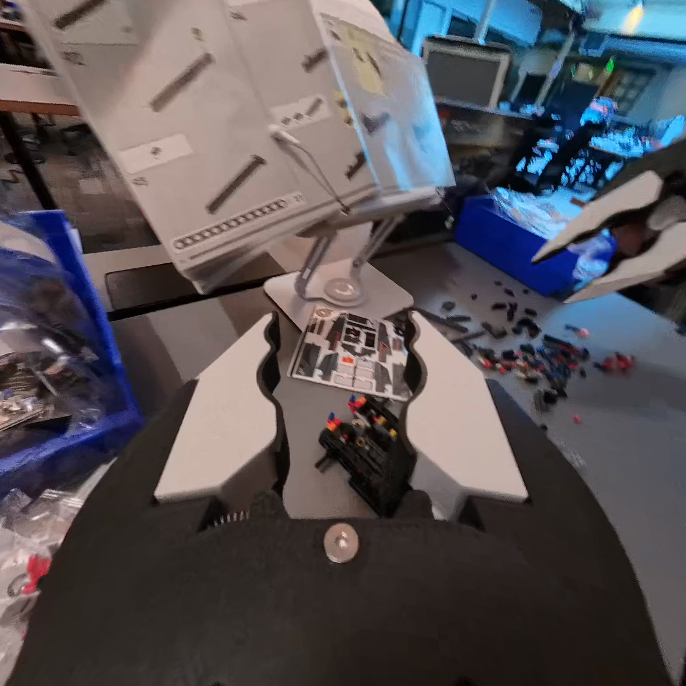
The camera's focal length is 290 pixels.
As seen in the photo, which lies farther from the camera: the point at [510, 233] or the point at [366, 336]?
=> The point at [510, 233].
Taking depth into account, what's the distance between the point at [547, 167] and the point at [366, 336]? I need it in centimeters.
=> About 342.0 centimetres.
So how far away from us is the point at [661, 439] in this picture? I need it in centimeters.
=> About 38.6 centimetres.
